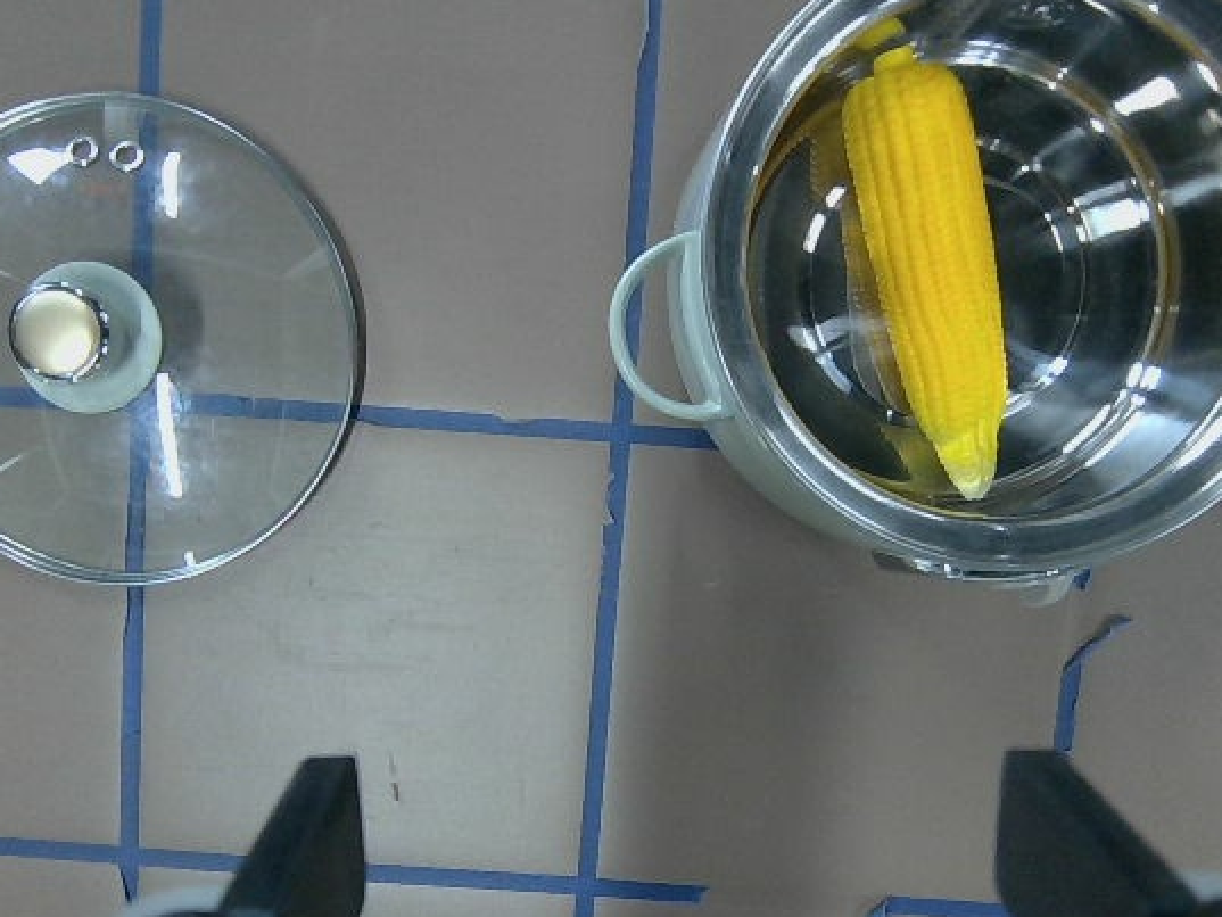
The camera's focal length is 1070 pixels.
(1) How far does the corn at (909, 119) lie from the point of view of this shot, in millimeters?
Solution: About 427 millimeters from the camera.
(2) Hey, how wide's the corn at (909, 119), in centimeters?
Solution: About 4.6 centimeters across.
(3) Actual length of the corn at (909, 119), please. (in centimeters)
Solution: Somewhere around 18.3 centimeters.
